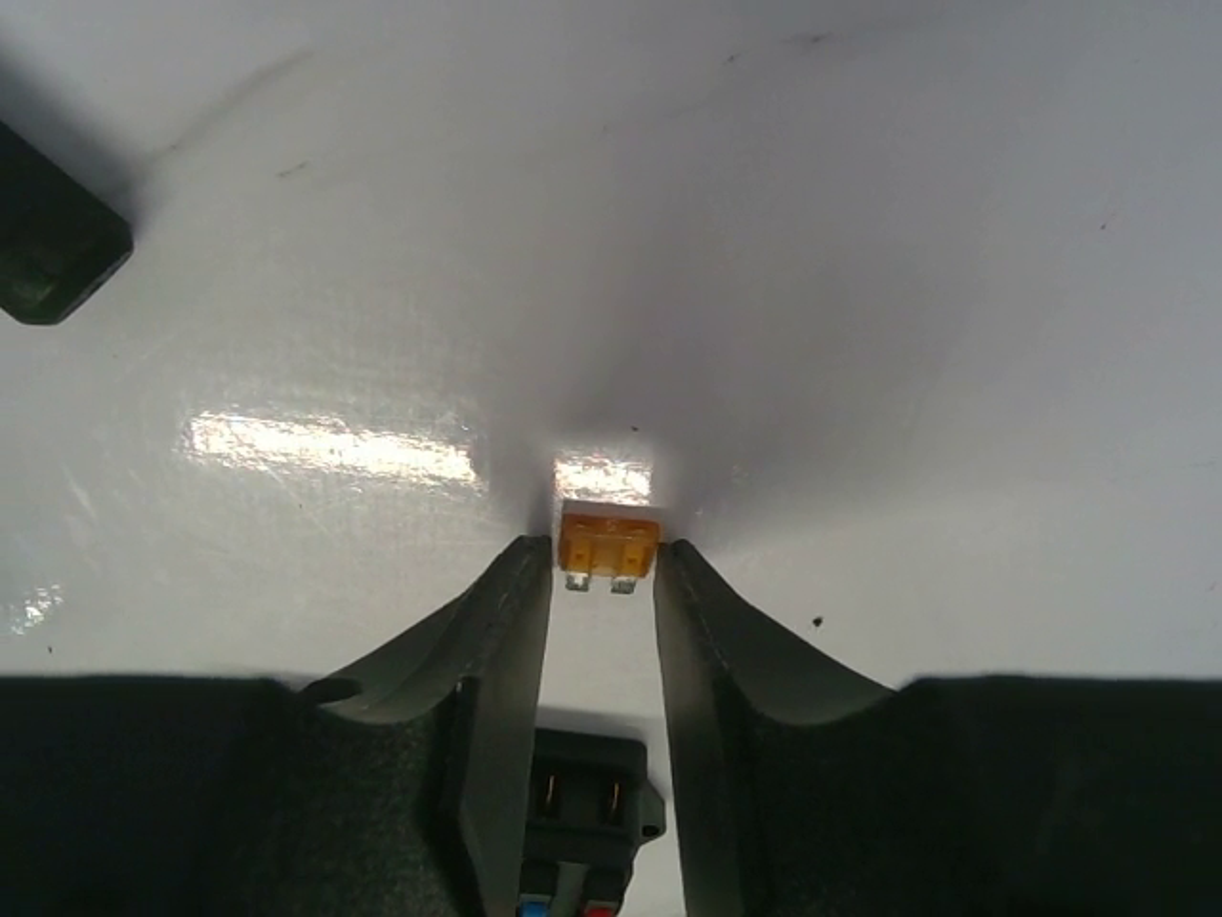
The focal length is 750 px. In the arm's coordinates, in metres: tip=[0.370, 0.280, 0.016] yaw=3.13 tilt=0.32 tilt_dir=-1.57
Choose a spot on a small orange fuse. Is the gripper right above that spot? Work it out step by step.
Small orange fuse: pixel (600, 545)
Going straight down, the gripper lands at: (588, 554)
Error right in the picture ≈ 0.003 m
Error up in the picture ≈ 0.003 m
Picture right, in the arm's axes = (cos(yaw), sin(yaw)) = (cos(3.13), sin(3.13)) = (-1.000, 0.012)
Picture up, in the arm's axes = (-sin(yaw), cos(yaw)) = (-0.012, -1.000)
Move = error right × picture right + error up × picture up = 0.003 × (-1.000, 0.012) + 0.003 × (-0.012, -1.000) = (-0.003, -0.003) m
Target = tip + move = (0.370, 0.280) + (-0.003, -0.003) = (0.367, 0.277) m
Length of the move = √((-0.003)² + (-0.003)²) = 0.004 m
Lined up (within 0.02 m)? 0.004 < 0.02, so yes
